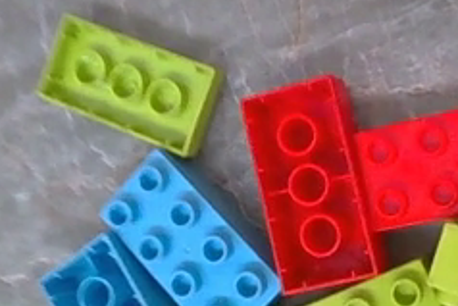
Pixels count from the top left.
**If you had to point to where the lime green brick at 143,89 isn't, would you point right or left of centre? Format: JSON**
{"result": "right"}

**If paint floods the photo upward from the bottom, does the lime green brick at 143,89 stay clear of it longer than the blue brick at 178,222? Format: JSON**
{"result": "yes"}

